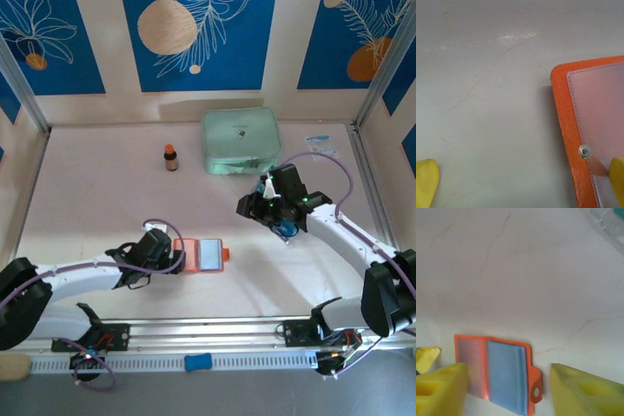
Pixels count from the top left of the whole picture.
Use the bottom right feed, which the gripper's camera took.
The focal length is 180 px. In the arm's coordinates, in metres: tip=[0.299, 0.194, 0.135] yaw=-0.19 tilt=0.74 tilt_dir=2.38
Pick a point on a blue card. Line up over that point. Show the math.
Blue card: at (507, 375)
Spot straight below the gripper: (576, 331)
Error right in the image ≈ -0.091 m
Error up in the image ≈ -0.074 m
Image right, in the arm's axes = (cos(yaw), sin(yaw)) = (cos(-0.19), sin(-0.19)) = (0.982, -0.189)
Image up, in the arm's axes = (-sin(yaw), cos(yaw)) = (0.189, 0.982)
Move = error right × image right + error up × image up = -0.091 × (0.982, -0.189) + (-0.074) × (0.189, 0.982) = (-0.103, -0.055) m
Goal = tip + move = (0.299, 0.194) + (-0.103, -0.055) = (0.196, 0.139) m
Length of the move = √((-0.103)² + (-0.055)²) = 0.117 m
Already lined up (within 0.02 m)? 0.117 ≥ 0.02, so no
